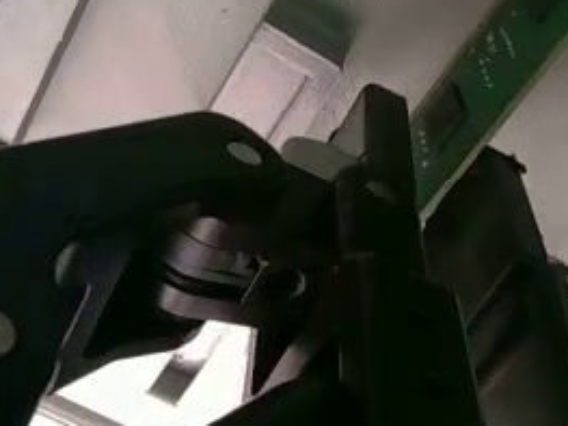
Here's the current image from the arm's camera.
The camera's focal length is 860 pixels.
In the real scene, the point at (219, 373) and the point at (340, 180) are separated by 12.0 centimeters, point to point.
The point at (340, 180) appears at a camera distance of 12.0 centimeters.
The distance between the lens and the point at (83, 22) is 17.1 centimeters.
